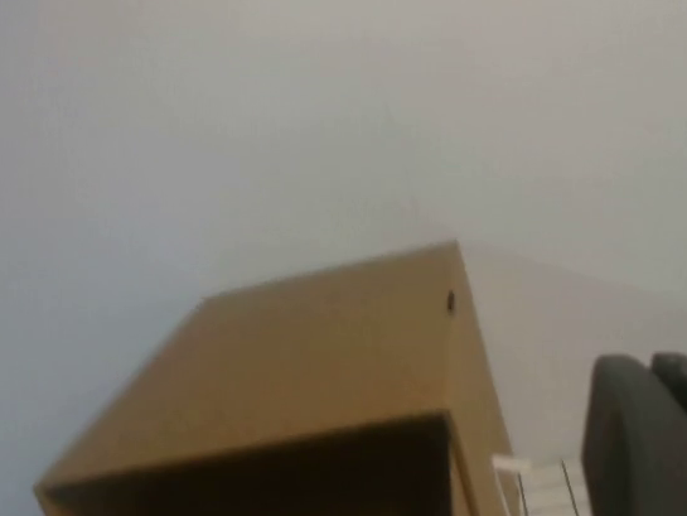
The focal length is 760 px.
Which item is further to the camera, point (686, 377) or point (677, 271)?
point (677, 271)

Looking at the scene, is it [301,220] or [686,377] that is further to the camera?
[301,220]

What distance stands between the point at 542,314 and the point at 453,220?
0.130 m

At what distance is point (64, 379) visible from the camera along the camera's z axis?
2.684ft

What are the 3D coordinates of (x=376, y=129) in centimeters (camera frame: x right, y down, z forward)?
(2.9, -11.3, 67.1)

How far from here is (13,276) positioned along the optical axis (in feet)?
2.533

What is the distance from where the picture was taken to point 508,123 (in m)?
0.657

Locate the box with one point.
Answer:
(311, 360)

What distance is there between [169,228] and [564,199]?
367mm

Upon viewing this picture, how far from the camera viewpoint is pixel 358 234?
0.713 metres

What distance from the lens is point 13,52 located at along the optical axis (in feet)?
2.238

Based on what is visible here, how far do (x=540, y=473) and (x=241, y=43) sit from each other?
1.759 ft

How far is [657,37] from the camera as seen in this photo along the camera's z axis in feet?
2.028

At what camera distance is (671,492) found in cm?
7.8

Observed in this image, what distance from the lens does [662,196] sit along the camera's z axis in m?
0.668

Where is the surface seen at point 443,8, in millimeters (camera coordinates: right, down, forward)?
(81, -204, 627)
